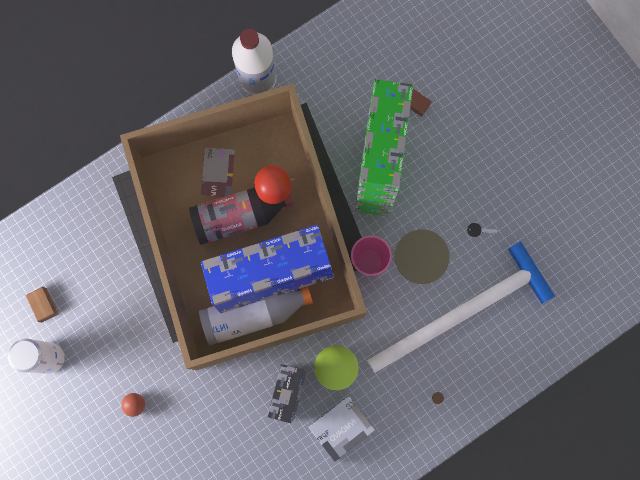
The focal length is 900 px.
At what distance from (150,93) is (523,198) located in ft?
4.499

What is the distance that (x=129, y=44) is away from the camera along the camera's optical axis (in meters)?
2.623

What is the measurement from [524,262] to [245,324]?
19.19 inches

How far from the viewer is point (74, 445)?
4.973ft

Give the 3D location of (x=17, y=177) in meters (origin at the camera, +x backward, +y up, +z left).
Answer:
(-2.559, 0.178, 0.864)

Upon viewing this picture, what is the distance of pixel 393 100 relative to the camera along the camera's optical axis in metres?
1.370

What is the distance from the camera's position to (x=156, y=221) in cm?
152.7

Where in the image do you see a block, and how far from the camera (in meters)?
(42, 304), 1.530 meters

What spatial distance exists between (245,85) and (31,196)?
120.3 cm

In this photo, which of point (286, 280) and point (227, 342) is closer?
point (286, 280)

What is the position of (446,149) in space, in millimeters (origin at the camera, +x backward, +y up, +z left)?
(-1597, 161, -225)

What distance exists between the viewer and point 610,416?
244.0cm

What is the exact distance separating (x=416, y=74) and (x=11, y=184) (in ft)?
4.647

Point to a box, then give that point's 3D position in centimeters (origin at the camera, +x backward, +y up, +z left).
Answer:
(384, 147), at (-135.8, 14.0, -9.8)

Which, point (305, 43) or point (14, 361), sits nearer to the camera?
point (14, 361)

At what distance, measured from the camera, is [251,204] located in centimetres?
151.1

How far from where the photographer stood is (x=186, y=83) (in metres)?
2.603

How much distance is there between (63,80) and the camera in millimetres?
2606

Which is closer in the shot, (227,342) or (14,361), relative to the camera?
(14,361)
